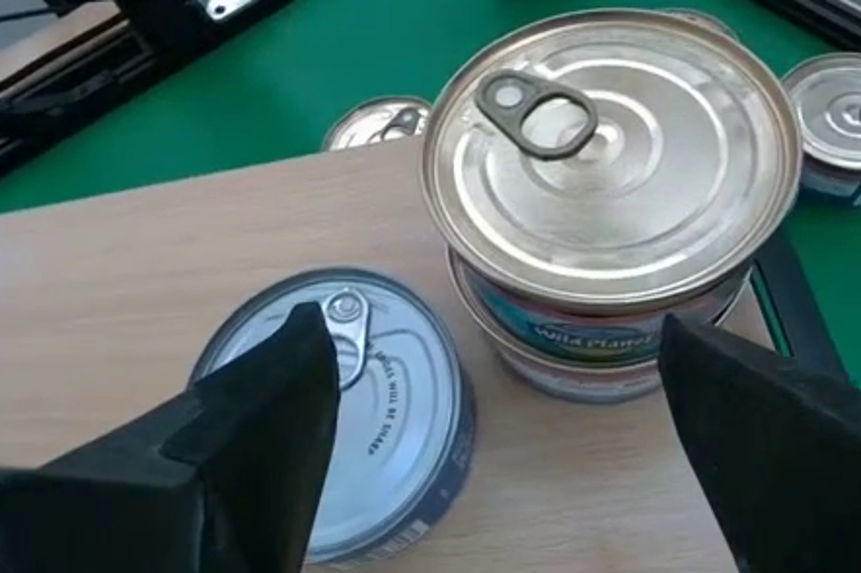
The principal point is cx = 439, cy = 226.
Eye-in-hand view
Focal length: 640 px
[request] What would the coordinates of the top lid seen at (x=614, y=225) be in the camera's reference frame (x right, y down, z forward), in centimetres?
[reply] (3.6, -0.1, 13.6)
